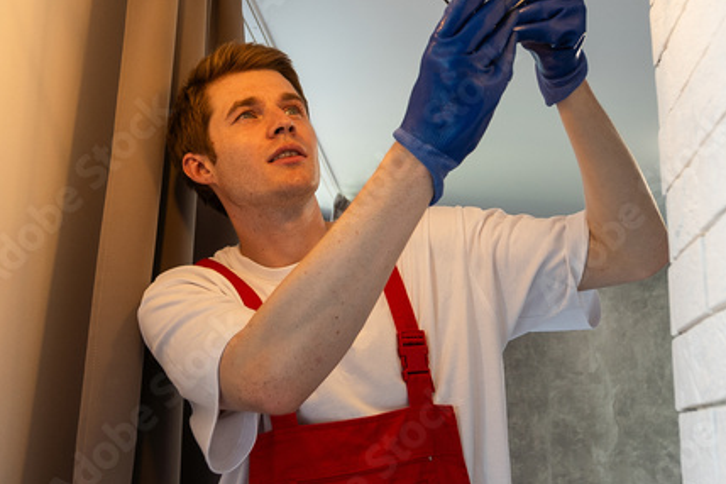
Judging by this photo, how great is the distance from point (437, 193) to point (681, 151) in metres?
0.40

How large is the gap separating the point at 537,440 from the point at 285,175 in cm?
365

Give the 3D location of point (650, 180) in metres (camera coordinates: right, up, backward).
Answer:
(1.19, 0.27, -4.32)

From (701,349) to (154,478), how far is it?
1.09 m

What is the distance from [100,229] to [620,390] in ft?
12.4

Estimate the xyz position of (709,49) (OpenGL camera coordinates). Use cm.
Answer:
(23, 13, -69)

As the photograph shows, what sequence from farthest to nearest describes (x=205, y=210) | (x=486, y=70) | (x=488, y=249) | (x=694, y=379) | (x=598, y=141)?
1. (x=205, y=210)
2. (x=488, y=249)
3. (x=598, y=141)
4. (x=486, y=70)
5. (x=694, y=379)

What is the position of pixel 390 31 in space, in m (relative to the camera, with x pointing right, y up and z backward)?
(0.07, 0.60, -2.79)

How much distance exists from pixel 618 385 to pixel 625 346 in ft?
0.63

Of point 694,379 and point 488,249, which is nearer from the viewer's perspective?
point 694,379

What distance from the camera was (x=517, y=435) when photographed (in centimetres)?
490

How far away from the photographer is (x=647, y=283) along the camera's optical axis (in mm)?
4984

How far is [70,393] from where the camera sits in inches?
62.7

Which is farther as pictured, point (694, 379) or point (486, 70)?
point (486, 70)

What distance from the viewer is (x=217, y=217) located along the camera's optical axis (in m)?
2.05

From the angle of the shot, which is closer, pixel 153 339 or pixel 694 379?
pixel 694 379

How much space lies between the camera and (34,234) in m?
1.49

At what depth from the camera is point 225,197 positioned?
65.2 inches

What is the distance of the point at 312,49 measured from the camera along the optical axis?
9.53 feet

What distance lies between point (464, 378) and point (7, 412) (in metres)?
0.66

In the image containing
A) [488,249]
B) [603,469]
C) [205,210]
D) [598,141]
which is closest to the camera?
[598,141]

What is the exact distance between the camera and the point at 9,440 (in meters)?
1.39

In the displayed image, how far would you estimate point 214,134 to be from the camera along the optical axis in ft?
5.41
